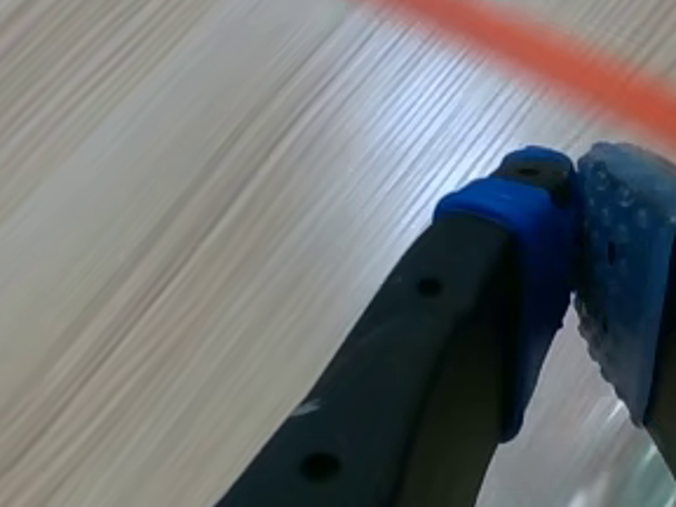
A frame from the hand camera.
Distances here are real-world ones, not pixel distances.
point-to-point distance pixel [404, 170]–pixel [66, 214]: 11.7 centimetres
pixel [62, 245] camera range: 32.5 centimetres
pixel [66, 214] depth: 33.0 centimetres
